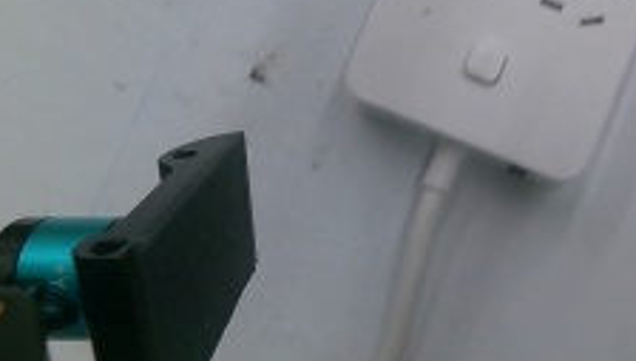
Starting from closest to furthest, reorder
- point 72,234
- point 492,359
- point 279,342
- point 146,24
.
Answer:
1. point 72,234
2. point 492,359
3. point 279,342
4. point 146,24

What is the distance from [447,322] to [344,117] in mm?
87

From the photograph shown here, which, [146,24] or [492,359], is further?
[146,24]

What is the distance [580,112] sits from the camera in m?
0.190

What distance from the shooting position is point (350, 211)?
0.775 ft

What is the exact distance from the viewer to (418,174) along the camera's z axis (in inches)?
9.09

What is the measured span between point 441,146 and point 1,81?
0.187 metres

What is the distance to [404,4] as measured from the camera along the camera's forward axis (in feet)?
0.673

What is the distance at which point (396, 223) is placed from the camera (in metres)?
0.232

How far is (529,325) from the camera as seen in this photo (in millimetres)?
216

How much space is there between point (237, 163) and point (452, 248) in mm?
136

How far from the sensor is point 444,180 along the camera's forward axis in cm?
21.3

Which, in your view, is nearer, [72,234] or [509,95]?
[72,234]

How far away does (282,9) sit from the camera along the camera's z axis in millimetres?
249

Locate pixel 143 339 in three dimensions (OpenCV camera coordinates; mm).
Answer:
(-20, 19, 77)

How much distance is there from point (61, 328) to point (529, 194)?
0.176 m

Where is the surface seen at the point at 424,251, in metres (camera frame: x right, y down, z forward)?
(0.039, 0.026, 0.221)

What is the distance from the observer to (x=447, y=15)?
202mm

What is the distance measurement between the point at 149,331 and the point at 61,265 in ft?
0.053

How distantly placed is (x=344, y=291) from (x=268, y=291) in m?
0.030

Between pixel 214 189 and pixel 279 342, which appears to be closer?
pixel 214 189

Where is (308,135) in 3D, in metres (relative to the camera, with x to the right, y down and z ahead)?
(-0.003, -0.018, 0.243)

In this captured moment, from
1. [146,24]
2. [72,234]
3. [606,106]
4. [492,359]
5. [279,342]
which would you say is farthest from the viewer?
[146,24]
